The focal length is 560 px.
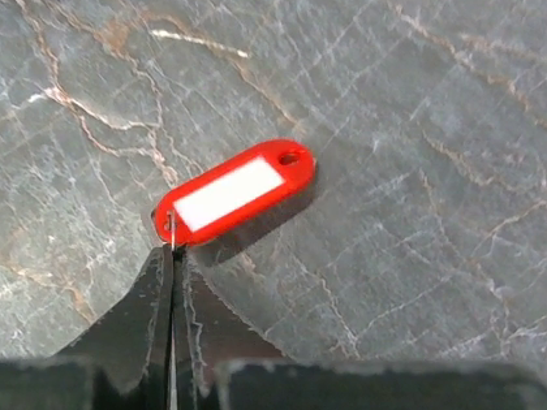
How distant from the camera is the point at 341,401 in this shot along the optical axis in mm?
34

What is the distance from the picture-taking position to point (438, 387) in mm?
35

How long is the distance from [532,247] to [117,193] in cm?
11.7

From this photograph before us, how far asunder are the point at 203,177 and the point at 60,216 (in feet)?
0.16

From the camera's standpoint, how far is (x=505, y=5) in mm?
181

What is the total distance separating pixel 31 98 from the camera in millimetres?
176

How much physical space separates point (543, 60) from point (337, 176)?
0.07 m

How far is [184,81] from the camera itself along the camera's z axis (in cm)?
17.7

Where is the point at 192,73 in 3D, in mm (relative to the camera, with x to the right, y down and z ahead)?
(-26, -42, 177)

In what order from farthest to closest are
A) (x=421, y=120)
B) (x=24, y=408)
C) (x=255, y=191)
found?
(x=421, y=120)
(x=255, y=191)
(x=24, y=408)

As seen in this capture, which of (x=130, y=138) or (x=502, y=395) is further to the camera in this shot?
(x=130, y=138)

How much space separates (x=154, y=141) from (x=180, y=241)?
3.8 centimetres

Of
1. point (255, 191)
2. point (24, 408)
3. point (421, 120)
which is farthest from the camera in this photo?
point (421, 120)

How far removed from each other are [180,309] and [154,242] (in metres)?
0.07

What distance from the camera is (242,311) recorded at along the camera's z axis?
0.16 m

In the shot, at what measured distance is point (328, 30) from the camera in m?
0.18

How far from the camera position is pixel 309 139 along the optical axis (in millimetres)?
172

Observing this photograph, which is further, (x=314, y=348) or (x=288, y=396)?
(x=314, y=348)

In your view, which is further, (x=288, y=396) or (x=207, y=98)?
(x=207, y=98)

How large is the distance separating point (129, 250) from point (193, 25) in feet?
0.25

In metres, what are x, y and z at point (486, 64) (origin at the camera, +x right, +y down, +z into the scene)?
(0.061, -0.041, 0.177)

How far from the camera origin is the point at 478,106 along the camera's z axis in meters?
0.17

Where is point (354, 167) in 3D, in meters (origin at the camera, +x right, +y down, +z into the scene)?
(0.023, -0.011, 0.170)
